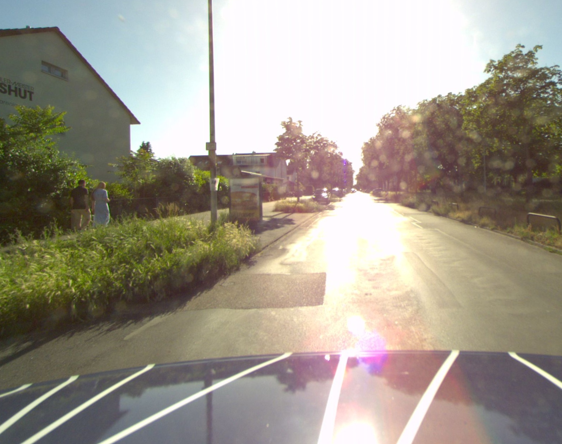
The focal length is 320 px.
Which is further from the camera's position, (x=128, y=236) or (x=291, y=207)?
(x=291, y=207)

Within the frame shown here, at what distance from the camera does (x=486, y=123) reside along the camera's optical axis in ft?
40.0

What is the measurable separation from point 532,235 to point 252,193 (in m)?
9.94

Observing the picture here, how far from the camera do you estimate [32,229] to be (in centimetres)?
1127

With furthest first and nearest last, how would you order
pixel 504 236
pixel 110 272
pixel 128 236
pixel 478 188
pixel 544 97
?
pixel 478 188 → pixel 544 97 → pixel 504 236 → pixel 128 236 → pixel 110 272

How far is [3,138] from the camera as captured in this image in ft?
34.3

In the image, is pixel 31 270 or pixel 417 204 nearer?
pixel 31 270

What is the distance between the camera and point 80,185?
1113cm

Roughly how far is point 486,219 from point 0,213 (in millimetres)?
15469

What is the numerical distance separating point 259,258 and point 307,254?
123 cm

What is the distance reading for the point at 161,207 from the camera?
693 inches

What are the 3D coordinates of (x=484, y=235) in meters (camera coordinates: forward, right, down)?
(10.19, 7.06, 0.51)

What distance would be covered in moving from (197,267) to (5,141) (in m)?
8.57

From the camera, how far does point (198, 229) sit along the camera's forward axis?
9.45 m

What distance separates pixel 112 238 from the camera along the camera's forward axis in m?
7.85

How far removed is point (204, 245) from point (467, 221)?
10.8 metres

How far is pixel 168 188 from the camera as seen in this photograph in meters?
18.5

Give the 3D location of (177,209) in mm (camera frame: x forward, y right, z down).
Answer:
(18902, -5236, -786)

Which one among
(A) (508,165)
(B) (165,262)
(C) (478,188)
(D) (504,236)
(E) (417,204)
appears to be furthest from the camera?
(C) (478,188)

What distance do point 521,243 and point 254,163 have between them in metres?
67.0

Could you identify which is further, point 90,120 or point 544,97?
point 90,120

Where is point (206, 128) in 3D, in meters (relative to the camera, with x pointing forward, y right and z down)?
(8.03, -1.67, -2.24)

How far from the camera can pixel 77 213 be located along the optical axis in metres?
11.0
